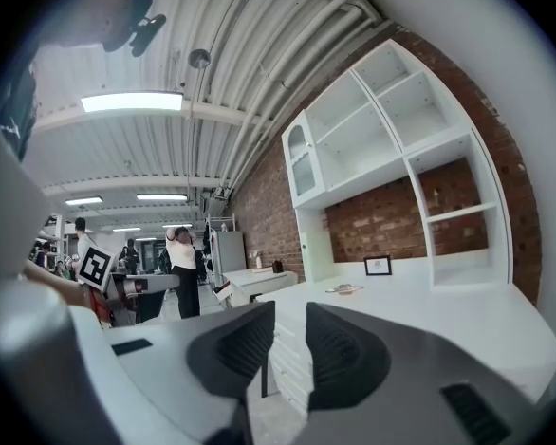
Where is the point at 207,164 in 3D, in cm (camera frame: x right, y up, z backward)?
(-155.6, 127.3, -288.3)

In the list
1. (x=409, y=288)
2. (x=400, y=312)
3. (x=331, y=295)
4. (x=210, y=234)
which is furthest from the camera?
(x=210, y=234)

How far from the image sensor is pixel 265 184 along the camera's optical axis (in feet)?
6.955

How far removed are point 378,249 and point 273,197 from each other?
1.412 metres

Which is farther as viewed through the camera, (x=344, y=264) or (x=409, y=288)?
(x=344, y=264)

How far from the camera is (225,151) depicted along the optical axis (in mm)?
2569

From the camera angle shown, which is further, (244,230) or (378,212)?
(244,230)

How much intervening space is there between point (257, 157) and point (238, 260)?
1962 millimetres

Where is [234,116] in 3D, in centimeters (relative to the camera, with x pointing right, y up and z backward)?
(-61.0, 146.2, -169.4)

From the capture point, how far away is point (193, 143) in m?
2.223

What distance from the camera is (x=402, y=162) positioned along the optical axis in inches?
17.58

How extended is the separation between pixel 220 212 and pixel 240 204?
5.581 feet

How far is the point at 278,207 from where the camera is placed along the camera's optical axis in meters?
1.792

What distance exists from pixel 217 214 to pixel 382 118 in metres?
4.868

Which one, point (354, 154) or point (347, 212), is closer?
point (354, 154)

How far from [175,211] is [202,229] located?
1.083 metres

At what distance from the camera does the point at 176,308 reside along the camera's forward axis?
253.3 cm

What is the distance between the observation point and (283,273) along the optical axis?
144.6cm

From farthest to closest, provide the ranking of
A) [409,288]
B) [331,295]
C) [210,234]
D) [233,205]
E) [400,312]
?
[233,205] → [210,234] → [331,295] → [409,288] → [400,312]

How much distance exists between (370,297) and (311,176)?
0.711 m

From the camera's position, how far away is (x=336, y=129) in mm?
683

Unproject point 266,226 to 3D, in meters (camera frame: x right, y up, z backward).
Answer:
(-0.176, -0.056, -2.104)

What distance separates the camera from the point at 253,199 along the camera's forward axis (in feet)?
8.275
